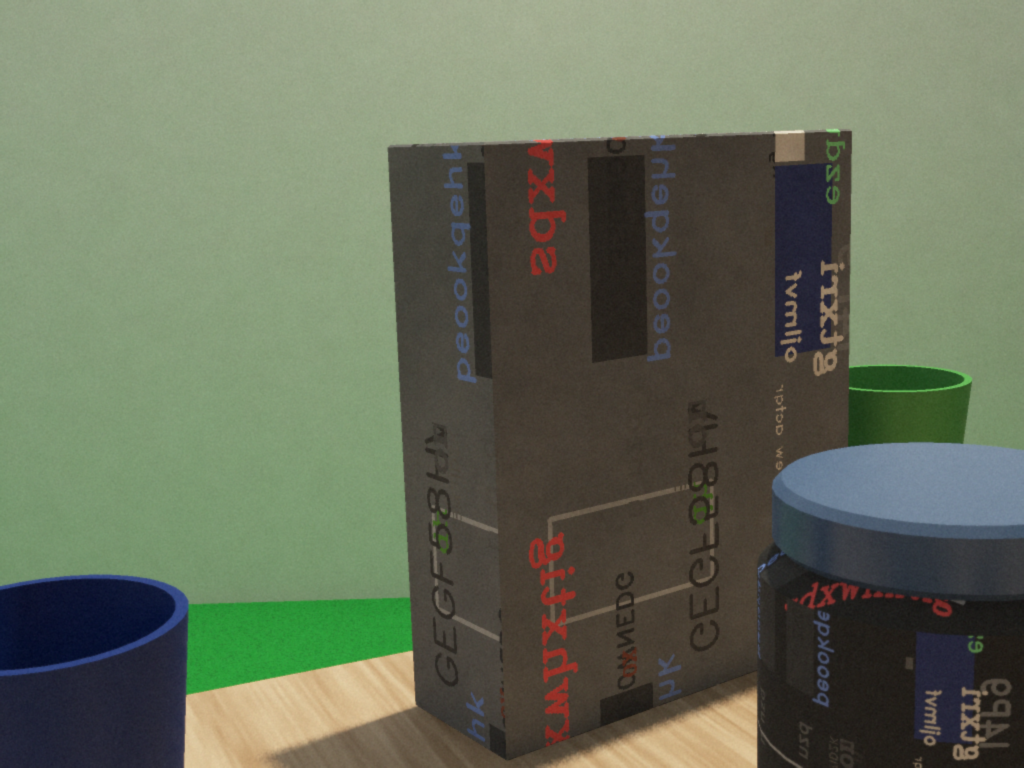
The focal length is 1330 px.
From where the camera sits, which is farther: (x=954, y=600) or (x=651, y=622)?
(x=651, y=622)

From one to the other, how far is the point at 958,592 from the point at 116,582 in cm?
20.4

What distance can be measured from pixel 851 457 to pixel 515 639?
0.166 meters

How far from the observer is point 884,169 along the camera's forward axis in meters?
3.015

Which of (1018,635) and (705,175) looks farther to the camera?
(705,175)

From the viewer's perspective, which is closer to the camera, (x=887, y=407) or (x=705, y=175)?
(x=705, y=175)

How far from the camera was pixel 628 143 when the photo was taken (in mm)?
438

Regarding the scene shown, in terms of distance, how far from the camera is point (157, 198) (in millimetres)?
3035

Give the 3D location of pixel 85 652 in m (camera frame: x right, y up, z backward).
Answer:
(-0.109, -0.069, -0.341)

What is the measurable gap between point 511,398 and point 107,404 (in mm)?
2861

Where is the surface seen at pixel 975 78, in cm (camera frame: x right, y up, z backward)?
(103.5, 68.2, -297.8)

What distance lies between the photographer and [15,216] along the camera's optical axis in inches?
119.86

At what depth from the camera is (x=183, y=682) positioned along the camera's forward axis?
0.313m

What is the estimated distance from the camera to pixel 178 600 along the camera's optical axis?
32.0 cm

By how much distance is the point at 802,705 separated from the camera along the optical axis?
0.899 ft

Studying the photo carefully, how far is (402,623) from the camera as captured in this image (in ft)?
9.956
